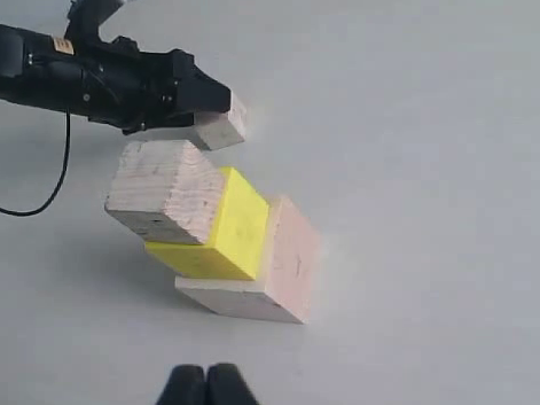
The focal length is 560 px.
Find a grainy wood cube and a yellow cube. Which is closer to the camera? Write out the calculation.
Grainy wood cube: pixel (166, 192), depth ~ 32.7 cm
Yellow cube: pixel (229, 255), depth ~ 37.0 cm
Comparison: 32.7 < 37.0
Closer to the camera: grainy wood cube
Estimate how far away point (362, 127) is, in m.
0.502
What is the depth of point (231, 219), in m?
0.371
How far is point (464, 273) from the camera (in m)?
0.411
